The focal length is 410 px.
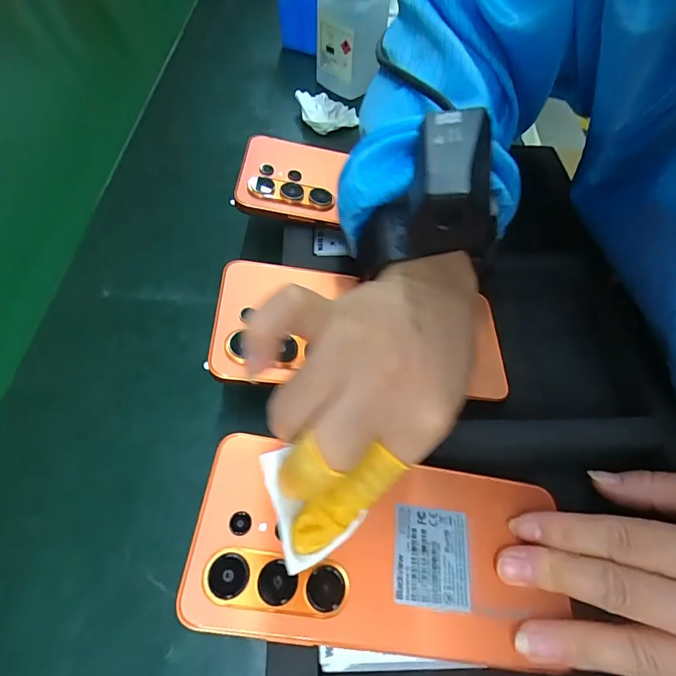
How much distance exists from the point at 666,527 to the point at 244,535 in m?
0.175

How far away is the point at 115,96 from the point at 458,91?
1.273 meters

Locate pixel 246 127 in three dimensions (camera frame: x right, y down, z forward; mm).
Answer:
(-88, -203, 399)

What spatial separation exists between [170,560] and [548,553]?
0.181 m

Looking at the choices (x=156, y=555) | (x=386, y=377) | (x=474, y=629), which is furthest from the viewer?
(x=156, y=555)

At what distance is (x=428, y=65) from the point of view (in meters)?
0.220

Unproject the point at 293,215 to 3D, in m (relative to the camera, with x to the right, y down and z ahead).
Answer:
(-0.030, -0.083, 0.280)

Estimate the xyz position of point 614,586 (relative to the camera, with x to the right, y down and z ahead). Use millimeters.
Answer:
(111, 100, 166)

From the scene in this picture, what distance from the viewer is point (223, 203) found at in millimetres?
342

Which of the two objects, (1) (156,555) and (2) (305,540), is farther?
(1) (156,555)

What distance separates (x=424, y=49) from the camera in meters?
0.225

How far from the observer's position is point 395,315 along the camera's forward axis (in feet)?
0.567

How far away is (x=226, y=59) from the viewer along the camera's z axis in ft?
1.503

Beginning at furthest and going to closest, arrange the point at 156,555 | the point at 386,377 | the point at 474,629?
the point at 156,555 → the point at 474,629 → the point at 386,377

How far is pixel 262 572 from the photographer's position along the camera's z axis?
169mm

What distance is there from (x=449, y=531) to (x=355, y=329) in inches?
4.24

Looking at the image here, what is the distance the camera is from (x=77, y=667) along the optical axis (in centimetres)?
18.6

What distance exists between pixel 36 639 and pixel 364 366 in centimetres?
20.3

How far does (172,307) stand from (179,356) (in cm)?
4.1

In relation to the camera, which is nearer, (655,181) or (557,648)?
(557,648)

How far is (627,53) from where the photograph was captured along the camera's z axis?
18.1cm

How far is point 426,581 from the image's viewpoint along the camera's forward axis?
0.591 ft

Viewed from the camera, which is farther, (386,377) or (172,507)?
(172,507)
